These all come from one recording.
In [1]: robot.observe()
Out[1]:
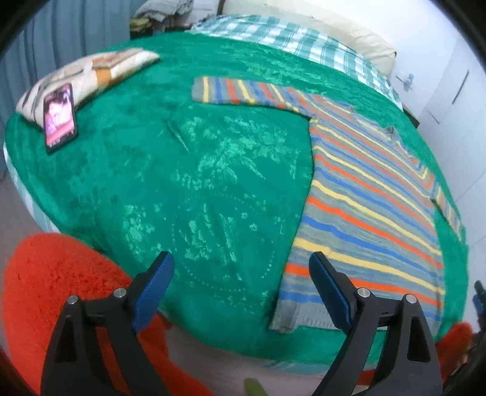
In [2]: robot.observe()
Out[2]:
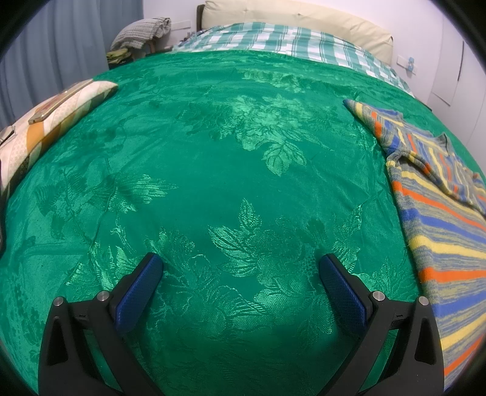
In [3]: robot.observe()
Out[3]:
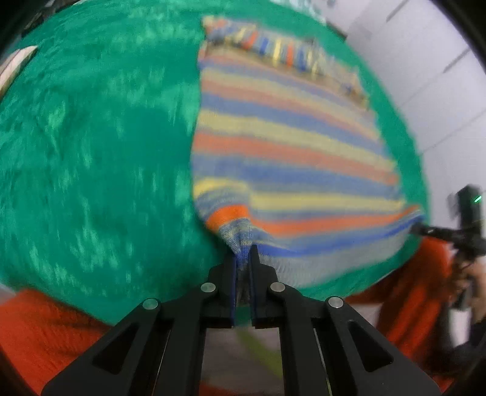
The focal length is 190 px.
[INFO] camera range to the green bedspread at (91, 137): 126 mm
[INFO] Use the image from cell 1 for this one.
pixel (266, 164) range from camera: 228 mm
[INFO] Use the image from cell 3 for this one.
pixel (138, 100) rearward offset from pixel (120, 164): 21 mm
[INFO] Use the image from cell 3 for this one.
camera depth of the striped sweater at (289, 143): 170 mm
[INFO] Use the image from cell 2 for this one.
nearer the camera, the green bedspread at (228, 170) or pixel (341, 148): the green bedspread at (228, 170)
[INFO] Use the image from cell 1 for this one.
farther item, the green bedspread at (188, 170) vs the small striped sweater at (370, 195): the small striped sweater
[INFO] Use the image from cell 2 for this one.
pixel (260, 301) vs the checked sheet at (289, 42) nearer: pixel (260, 301)
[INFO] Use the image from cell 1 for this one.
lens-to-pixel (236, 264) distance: 159 mm
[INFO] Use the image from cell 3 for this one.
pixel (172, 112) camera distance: 160 mm
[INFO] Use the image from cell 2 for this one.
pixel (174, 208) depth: 103 mm
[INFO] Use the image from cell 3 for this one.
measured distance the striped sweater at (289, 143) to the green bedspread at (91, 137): 190 mm
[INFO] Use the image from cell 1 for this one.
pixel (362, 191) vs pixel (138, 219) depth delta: 76 mm
